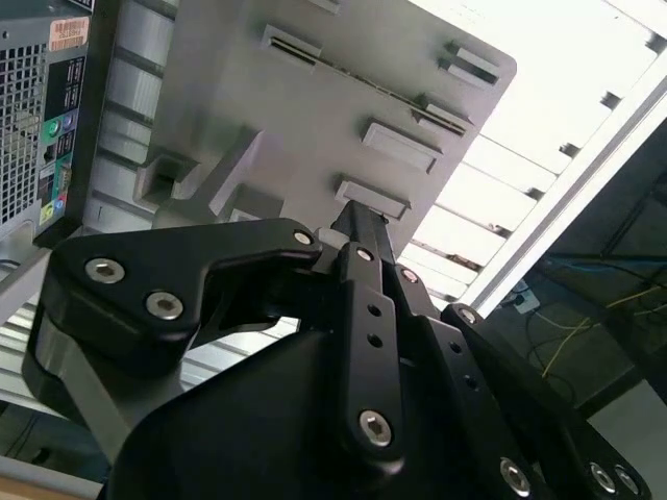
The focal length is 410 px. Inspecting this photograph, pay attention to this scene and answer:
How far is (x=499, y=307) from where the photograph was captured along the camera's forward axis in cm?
140.0

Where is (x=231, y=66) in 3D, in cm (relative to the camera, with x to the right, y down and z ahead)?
(-6.7, -12.2, 27.6)

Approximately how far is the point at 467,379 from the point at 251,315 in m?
0.056

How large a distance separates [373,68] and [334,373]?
9.56 inches

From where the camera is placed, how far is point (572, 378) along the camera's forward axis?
5.158 ft

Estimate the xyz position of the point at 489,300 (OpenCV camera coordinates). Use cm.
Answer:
(14.5, 5.0, 38.0)

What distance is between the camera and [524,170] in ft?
1.036

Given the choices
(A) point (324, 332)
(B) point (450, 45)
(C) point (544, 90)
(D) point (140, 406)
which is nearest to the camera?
(D) point (140, 406)

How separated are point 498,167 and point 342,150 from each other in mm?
121

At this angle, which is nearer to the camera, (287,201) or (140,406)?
(140,406)

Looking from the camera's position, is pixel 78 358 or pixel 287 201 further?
pixel 287 201

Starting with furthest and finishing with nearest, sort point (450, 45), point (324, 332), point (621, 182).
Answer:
1. point (621, 182)
2. point (450, 45)
3. point (324, 332)

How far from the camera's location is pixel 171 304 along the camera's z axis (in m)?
0.076

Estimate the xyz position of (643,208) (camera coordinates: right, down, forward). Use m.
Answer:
(0.880, -0.107, 1.153)

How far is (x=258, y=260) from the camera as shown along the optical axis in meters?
0.102

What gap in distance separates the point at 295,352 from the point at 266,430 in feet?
0.067

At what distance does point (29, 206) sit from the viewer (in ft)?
0.905

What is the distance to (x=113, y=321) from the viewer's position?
6.9 centimetres

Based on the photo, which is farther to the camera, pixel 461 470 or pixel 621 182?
pixel 621 182

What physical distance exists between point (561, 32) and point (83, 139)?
33.4cm

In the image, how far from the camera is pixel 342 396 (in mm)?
69

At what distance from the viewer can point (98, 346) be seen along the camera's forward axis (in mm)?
72

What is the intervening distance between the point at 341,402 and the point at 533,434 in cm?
5.5
